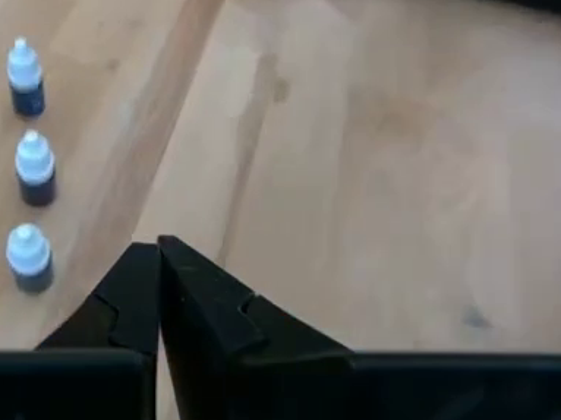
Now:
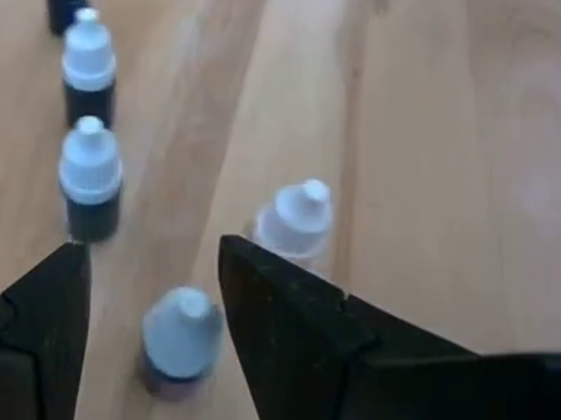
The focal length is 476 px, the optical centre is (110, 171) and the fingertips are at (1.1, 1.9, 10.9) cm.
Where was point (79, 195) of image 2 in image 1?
[21, 271]
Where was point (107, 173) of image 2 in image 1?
[38, 258]
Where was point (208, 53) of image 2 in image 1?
[136, 136]
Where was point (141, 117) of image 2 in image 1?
[77, 195]
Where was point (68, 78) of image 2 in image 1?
[19, 174]
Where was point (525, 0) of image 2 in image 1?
[396, 91]
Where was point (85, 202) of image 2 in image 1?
[25, 274]
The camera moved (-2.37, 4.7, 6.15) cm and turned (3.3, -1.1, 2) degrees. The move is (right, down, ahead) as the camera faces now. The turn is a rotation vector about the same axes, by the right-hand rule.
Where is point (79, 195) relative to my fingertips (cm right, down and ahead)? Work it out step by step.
Match in image 1: (21, 271)
Lens distortion: small
Without the rotation = (21, 271) rotated by (-3.3, 1.1, -2) degrees = (33, 303)
Shift in y = 303 - 195 = 108 px
Pixels from centre = 303 - 171 = 132 px
Depth = (focal length * move down - pixels from centre * move ahead) / shift = (476 * 4.7 - 132 * 6.15) / 108 = (2237.2 - 811.8) / 108 = 1425.4 / 108 = 13.2 cm
Right of the camera = (x - centre x) * depth / focal length = (79 - 110) * 13.2 / 476 = -0.9 cm
Down from the camera = (y - centre y) * depth / focal length = (195 - 171) * 13.2 / 476 = 0.7 cm
From the fingertips = (right, down, depth) - fingertips = (-0.9, 0.7, 13.2) - (1.1, 1.9, 10.9) = (-2.0, -1.2, 2.3) cm
If I closed now, would that point be between the fingertips? no
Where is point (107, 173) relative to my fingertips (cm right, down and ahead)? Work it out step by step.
Match in image 1: (38, 258)
Lens distortion: small
Without the rotation = (38, 258) rotated by (-3.3, 1.1, -2) degrees = (50, 289)
Shift in y = 289 - 173 = 116 px
Pixels from centre = 289 - 171 = 118 px
Depth = (focal length * move down - pixels from centre * move ahead) / shift = (476 * 4.7 - 118 * 6.15) / 116 = (2237.2 - 725.7) / 116 = 1511.5 / 116 = 13.0 cm
Right of the camera = (x - centre x) * depth / focal length = (107 - 110) * 13.0 / 476 = -0.1 cm
Down from the camera = (y - centre y) * depth / focal length = (173 - 171) * 13.0 / 476 = 0.1 cm
From the fingertips = (right, down, depth) - fingertips = (-0.1, 0.1, 13.0) - (1.1, 1.9, 10.9) = (-1.2, -1.8, 2.1) cm
If I closed now, would that point be between the fingertips? no
